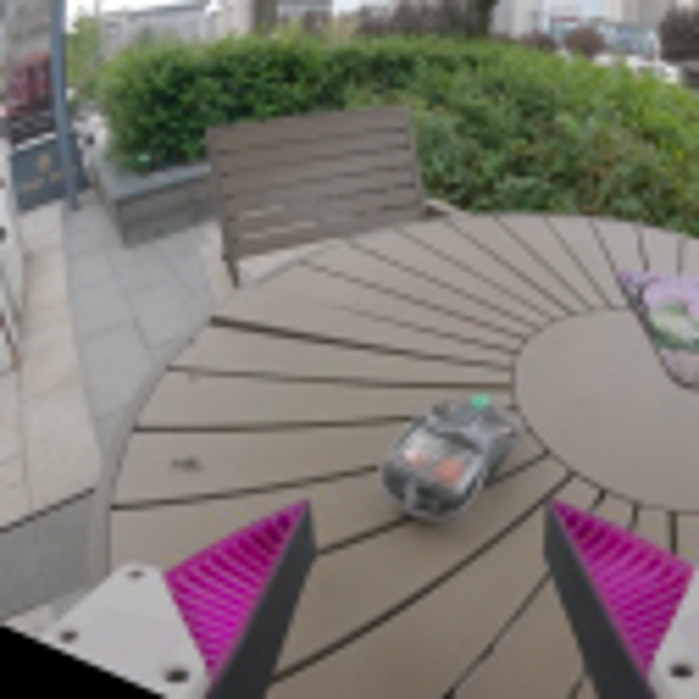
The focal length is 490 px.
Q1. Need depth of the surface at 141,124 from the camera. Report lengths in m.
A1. 2.89

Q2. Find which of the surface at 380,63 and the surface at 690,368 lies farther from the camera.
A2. surface at 380,63

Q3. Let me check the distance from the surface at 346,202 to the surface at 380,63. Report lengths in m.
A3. 3.11

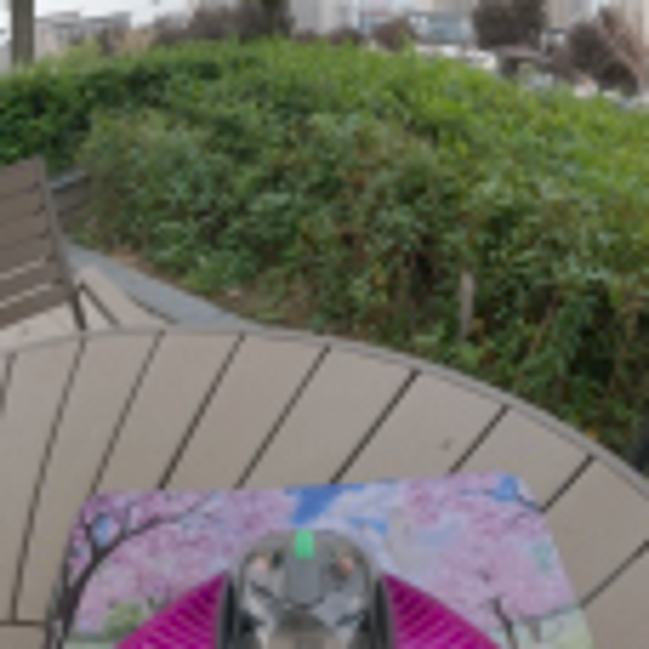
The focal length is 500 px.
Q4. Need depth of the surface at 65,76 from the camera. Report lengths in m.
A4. 2.77

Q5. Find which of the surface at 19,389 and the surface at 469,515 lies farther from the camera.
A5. surface at 19,389

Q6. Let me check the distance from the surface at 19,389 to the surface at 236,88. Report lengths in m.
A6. 2.73

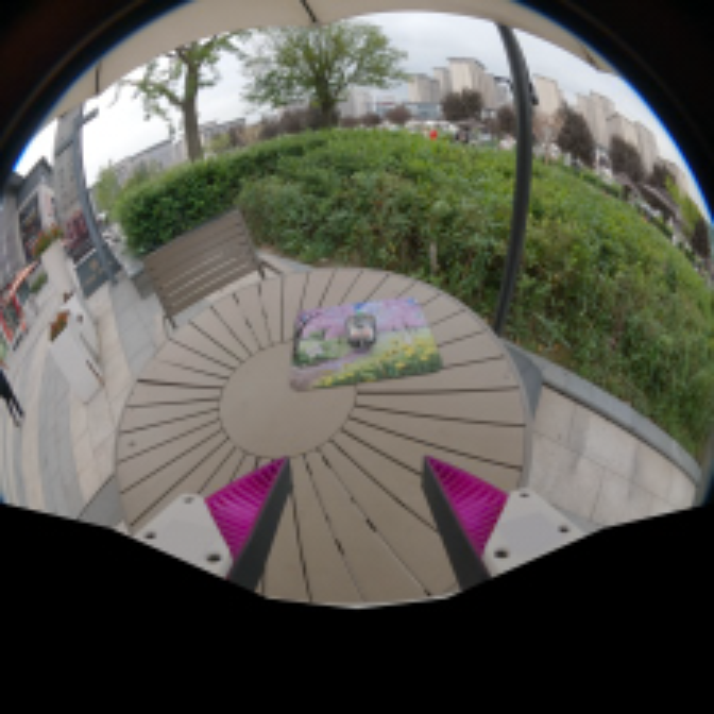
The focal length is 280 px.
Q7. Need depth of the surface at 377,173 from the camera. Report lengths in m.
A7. 1.85

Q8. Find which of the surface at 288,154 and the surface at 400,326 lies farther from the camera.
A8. surface at 288,154

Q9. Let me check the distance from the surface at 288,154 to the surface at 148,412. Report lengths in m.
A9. 3.90

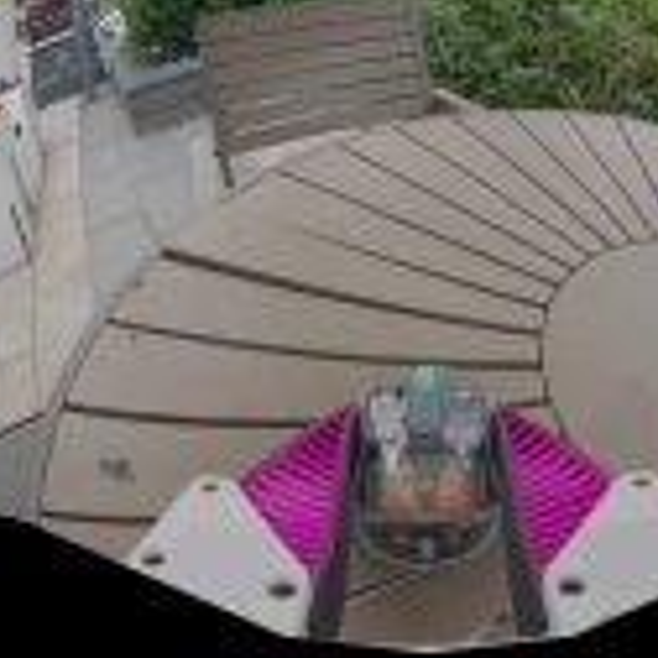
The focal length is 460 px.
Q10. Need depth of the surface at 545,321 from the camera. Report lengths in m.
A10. 0.26

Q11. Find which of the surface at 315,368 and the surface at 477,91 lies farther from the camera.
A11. surface at 477,91

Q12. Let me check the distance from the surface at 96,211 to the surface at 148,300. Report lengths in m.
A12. 2.17

